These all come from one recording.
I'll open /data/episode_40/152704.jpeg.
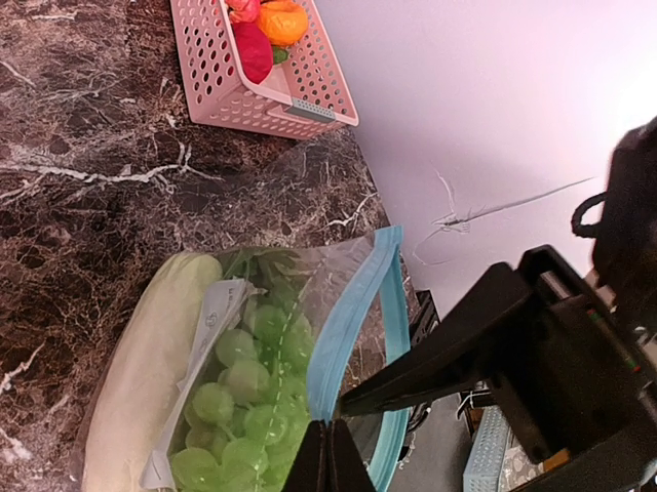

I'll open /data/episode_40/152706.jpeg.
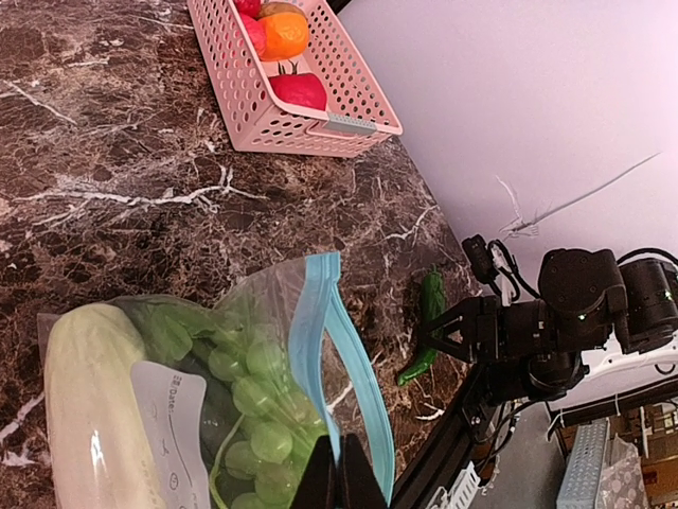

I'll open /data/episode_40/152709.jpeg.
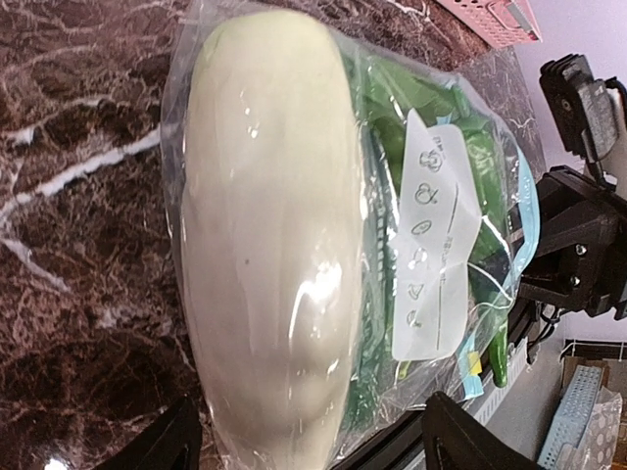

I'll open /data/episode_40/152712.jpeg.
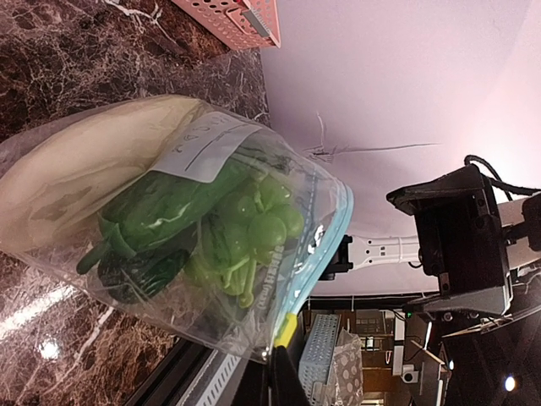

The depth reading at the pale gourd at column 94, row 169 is 146 mm.
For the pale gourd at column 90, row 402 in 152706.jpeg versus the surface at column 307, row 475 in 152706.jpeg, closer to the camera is the surface at column 307, row 475 in 152706.jpeg.
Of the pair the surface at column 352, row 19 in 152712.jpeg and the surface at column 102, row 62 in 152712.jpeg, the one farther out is the surface at column 352, row 19 in 152712.jpeg.
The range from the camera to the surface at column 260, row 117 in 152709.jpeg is 96 mm.
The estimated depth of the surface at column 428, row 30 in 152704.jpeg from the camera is 556 mm.
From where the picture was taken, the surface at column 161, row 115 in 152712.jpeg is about 171 mm away.
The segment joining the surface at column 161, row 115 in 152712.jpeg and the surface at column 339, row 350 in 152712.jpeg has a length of 743 mm.
